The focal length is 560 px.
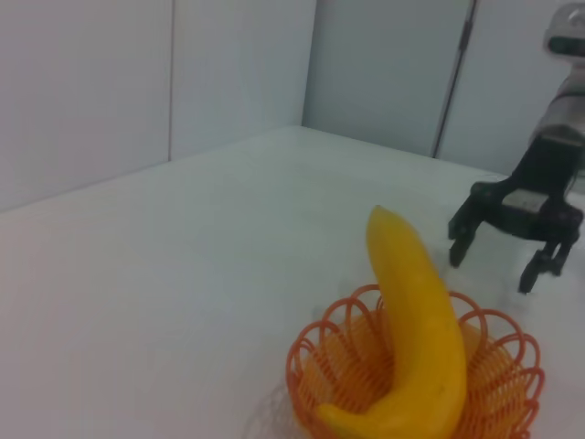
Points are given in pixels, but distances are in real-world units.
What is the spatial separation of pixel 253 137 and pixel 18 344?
1.808 feet

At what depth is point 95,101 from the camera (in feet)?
1.814

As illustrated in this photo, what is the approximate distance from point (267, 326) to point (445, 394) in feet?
0.483

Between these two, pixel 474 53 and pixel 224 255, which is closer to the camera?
pixel 224 255

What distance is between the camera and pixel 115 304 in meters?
0.397

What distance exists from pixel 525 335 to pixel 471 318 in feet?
0.229

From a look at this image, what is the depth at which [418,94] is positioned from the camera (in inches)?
34.25

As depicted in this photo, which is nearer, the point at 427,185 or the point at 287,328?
the point at 287,328

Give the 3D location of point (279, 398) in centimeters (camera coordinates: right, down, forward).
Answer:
(-0.4, 10.4, 32.8)

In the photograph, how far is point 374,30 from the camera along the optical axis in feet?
2.866

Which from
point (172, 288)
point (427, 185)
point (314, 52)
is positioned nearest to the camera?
point (172, 288)

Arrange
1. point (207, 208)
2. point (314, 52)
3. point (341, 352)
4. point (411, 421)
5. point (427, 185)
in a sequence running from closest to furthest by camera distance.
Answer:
point (411, 421)
point (341, 352)
point (207, 208)
point (427, 185)
point (314, 52)

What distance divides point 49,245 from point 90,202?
0.320 ft

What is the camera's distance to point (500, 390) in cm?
31.8

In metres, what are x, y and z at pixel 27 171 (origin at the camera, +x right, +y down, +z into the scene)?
(-0.236, -0.046, 0.513)

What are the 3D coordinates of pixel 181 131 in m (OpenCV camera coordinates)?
(-0.129, -0.112, 0.687)

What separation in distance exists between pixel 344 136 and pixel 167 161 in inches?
14.36

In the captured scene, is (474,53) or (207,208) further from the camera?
(474,53)

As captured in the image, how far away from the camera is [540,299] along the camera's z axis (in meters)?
0.478

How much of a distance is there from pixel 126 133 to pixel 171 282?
9.45 inches

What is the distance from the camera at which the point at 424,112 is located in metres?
0.873

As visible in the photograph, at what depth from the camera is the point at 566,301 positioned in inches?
18.96

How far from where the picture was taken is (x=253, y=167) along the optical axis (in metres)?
0.716
